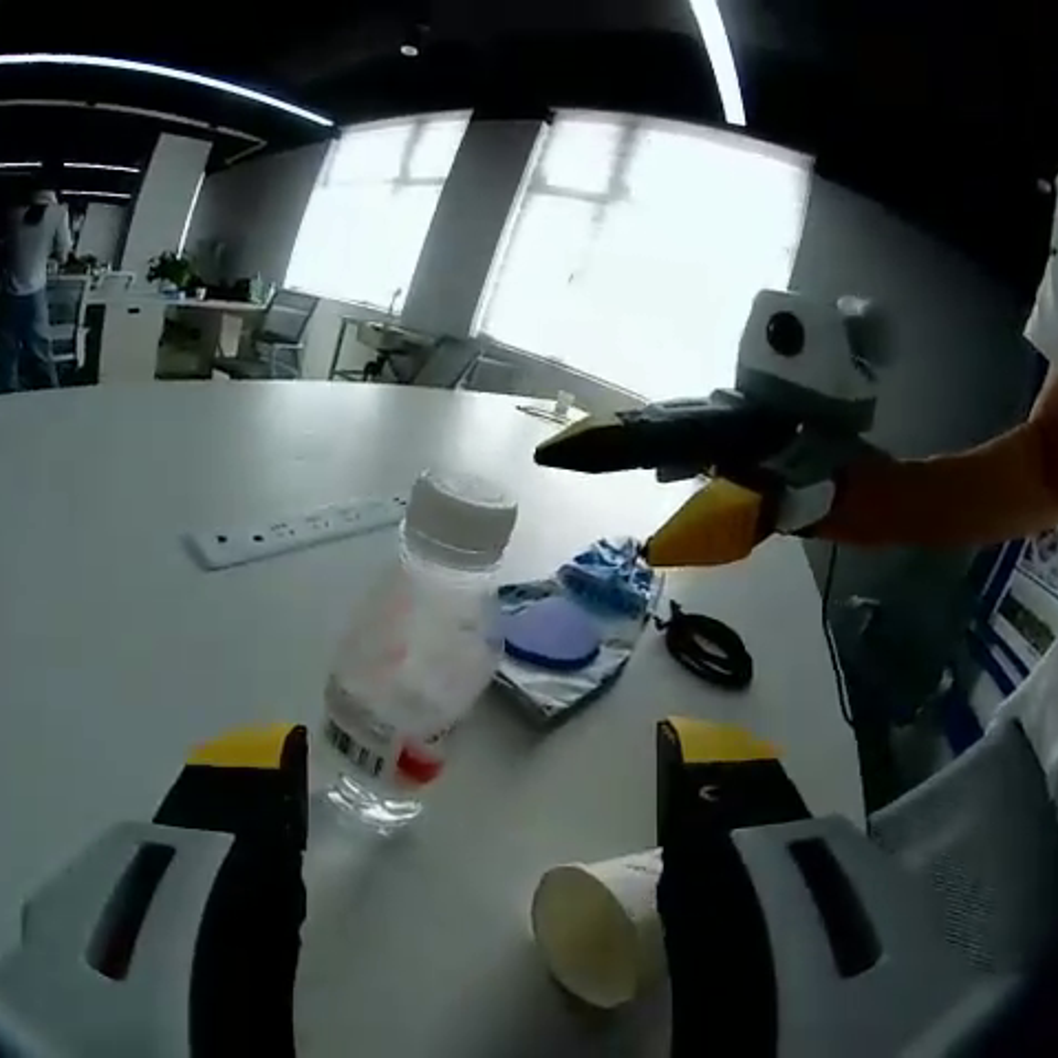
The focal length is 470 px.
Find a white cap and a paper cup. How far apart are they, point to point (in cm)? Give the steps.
White cap: at (461, 516), depth ≈ 12.6 cm
Paper cup: at (594, 909), depth ≈ 13.2 cm
Gap across the image ≈ 16.1 cm
Depth gap = 13.2 - 12.6 = 0.6 cm
Total distance = √(gap across the image² + depth gap²) = √(16.1² + 0.6²) = 16.1 cm
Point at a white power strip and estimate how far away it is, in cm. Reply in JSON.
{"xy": [221, 549], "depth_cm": 34.7}
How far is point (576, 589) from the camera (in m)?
0.461
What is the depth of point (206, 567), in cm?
32.1
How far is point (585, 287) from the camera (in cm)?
245.8
